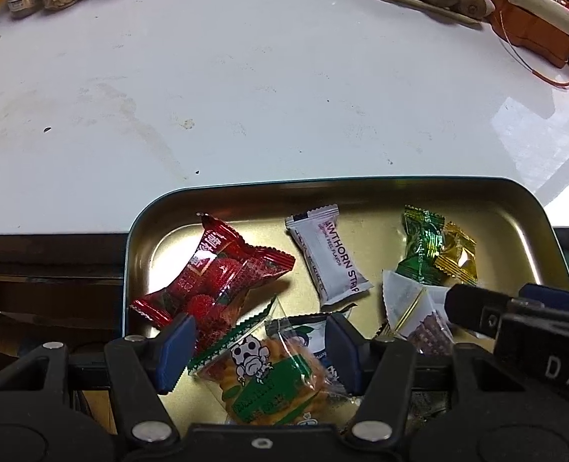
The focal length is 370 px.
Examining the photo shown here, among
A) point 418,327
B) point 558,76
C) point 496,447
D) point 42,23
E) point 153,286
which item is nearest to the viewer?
point 496,447

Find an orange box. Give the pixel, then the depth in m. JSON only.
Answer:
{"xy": [531, 23], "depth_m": 0.415}

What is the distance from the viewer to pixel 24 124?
28.4 cm

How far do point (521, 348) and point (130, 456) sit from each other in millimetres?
101

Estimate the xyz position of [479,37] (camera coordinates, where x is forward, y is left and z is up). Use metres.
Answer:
(0.442, -0.290, 0.284)

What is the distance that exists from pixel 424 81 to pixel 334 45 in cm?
10.6

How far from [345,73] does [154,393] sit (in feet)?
1.149

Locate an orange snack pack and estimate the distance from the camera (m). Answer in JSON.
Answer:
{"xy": [265, 373], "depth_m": 0.173}

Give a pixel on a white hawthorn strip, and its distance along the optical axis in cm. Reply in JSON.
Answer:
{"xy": [330, 253], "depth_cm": 23.3}

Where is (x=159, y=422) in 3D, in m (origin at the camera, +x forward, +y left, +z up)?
(0.061, 0.023, -0.036)

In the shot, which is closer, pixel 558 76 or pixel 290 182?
pixel 290 182

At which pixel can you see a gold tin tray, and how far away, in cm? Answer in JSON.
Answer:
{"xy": [525, 228], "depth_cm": 27.1}

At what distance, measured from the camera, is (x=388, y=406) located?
68 millimetres

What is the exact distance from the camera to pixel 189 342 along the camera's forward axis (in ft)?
0.426

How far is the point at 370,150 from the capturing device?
1.002ft

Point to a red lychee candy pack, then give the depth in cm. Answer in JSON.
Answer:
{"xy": [220, 278], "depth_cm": 19.5}

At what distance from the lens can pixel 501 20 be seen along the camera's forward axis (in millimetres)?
433

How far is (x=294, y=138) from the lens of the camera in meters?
0.301

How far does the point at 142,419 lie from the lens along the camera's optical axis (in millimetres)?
61

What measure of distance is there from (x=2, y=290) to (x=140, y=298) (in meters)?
0.496

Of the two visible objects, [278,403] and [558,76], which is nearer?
[278,403]

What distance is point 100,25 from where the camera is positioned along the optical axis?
14.28 inches
